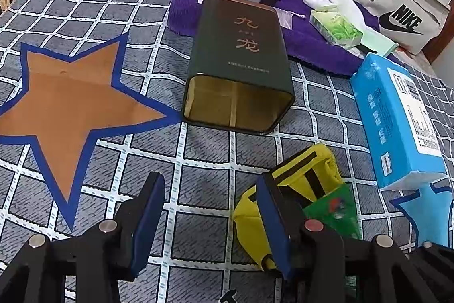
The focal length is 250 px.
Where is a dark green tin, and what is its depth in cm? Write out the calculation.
Pixel: (237, 61)
Edges: (190, 56), (291, 72)
Size in pixels = √((291 − 190)² + (72 − 56)²) = 102 px
Actual size ≈ 7.7 cm
Distance from the camera = focal length × actual size / size in pixels = 250 × 7.7 / 102 = 18.9 cm
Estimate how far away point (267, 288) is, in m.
0.145
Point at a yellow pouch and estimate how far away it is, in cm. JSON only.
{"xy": [306, 170], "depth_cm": 18.5}
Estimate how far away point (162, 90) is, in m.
0.220
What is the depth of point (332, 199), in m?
0.154
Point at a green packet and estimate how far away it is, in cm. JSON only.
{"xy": [332, 208], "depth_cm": 15.1}
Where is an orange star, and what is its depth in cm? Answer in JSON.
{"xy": [70, 97], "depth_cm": 19.5}
